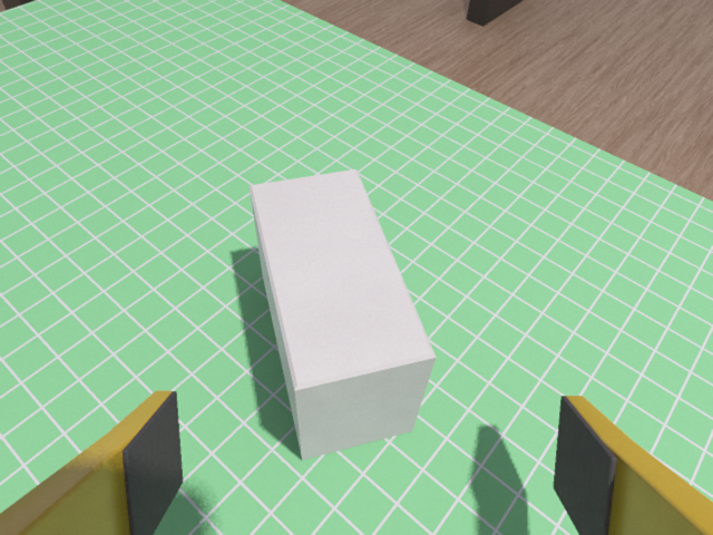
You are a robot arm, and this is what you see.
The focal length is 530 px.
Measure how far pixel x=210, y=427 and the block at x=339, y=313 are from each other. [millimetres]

56 millimetres

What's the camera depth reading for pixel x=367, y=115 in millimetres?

241 millimetres

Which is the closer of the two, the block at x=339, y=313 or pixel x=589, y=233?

the block at x=339, y=313

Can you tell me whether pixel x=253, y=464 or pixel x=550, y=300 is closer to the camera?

pixel x=253, y=464

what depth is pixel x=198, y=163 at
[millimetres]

215 millimetres

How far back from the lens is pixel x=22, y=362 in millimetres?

155 millimetres

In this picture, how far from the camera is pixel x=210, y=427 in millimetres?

146 millimetres

